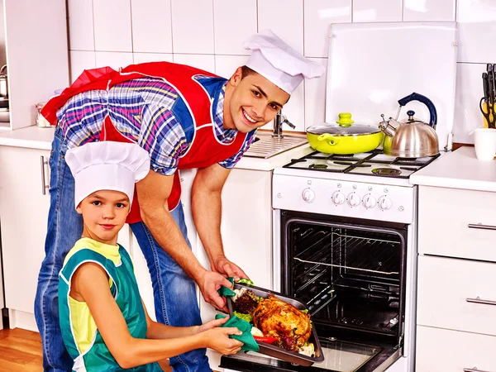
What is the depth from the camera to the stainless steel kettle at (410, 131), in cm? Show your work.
Edge pixels: (413, 92), (413, 158)
Real span parallel to the image plane ≈ 23.0 cm
Span in the image = 158 − 92 = 66 px
Focal length ≈ 780 px
Distance = focal length × real span / span in the image = 780 × 23.0 / 66 = 271.8 cm
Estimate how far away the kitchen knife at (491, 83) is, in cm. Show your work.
Edge pixels: (491, 63), (491, 102)
Real span parallel to the image plane ≈ 13.7 cm
Span in the image = 102 − 63 = 39 px
Distance = focal length × real span / span in the image = 780 × 13.7 / 39 = 274.0 cm
